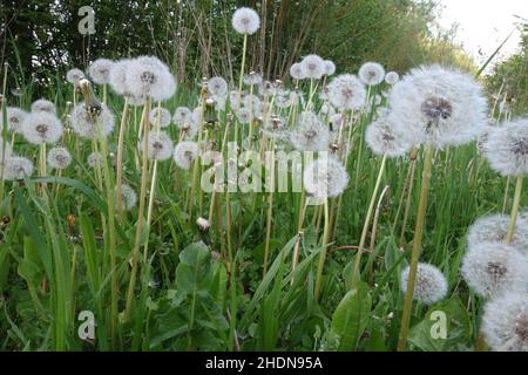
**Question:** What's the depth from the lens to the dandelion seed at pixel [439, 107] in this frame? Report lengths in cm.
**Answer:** Around 41.1cm.

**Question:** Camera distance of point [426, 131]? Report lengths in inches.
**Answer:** Around 16.3in.

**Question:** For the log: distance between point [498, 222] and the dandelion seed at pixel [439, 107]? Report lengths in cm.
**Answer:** Around 10.5cm.

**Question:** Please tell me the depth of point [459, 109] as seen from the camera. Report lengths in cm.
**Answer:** Around 41.2cm.

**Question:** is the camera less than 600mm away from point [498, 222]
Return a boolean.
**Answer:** True

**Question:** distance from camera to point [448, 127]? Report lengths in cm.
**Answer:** Around 41.3cm.

